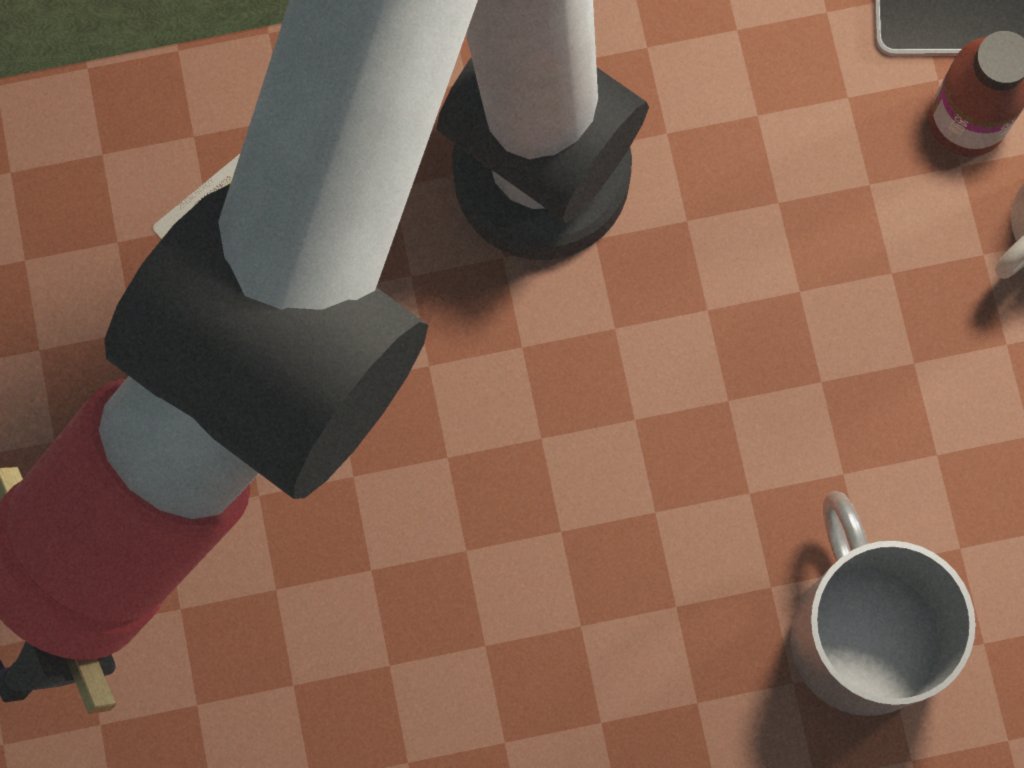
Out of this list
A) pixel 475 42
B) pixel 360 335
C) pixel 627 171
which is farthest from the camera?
pixel 627 171

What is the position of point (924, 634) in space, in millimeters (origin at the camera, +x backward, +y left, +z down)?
(-1231, -232, 141)

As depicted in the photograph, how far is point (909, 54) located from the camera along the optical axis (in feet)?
4.273

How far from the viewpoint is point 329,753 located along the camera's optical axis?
1.224 m

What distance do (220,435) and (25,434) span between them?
0.521 meters

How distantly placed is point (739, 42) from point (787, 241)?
4.97 inches

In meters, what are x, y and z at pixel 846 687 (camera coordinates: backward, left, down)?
(-1.134, -0.173, 0.157)

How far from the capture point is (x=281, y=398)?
0.749 m

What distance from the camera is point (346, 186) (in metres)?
0.737

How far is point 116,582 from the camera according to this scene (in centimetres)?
82.6

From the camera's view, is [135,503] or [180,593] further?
[180,593]

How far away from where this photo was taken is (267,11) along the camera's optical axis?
7.140ft

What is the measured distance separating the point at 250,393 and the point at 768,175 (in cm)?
60.5

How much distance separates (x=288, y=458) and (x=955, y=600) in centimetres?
52.3

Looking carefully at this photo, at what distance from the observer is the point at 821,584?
114.6 cm

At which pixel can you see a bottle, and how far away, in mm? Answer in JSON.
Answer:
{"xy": [980, 95], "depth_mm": 1215}

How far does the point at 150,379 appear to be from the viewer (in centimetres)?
77.4

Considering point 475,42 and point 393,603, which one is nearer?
point 475,42
